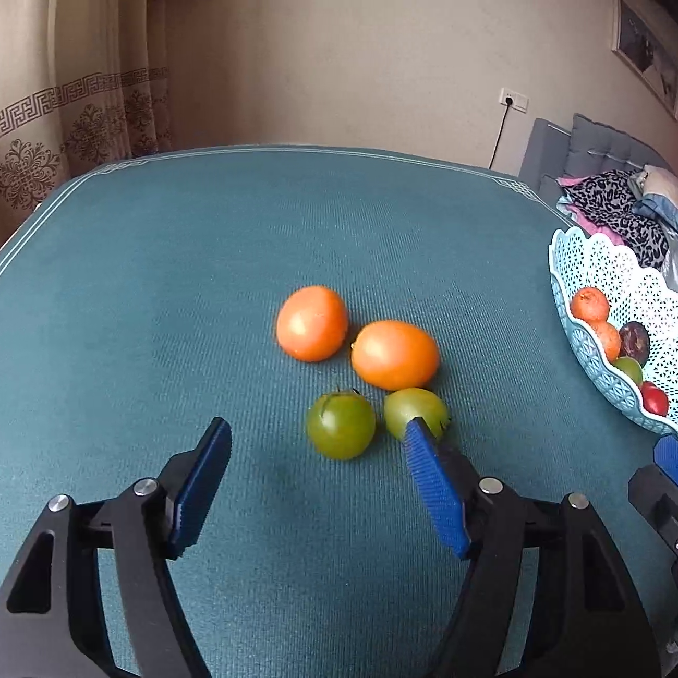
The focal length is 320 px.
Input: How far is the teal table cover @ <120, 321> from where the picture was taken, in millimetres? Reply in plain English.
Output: Relative to the camera, the teal table cover @ <120, 321> sits at a depth of 180 millimetres.
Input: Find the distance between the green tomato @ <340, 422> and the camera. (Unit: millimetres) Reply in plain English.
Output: Relative to the camera, the green tomato @ <340, 422> sits at a depth of 130 millimetres.
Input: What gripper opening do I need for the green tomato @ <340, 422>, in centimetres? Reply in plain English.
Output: To fit around the green tomato @ <340, 422>, the fingers should spread 3.0 centimetres.
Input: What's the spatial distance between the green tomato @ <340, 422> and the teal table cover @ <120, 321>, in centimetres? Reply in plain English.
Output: distance from the green tomato @ <340, 422> to the teal table cover @ <120, 321> is roughly 15.2 centimetres
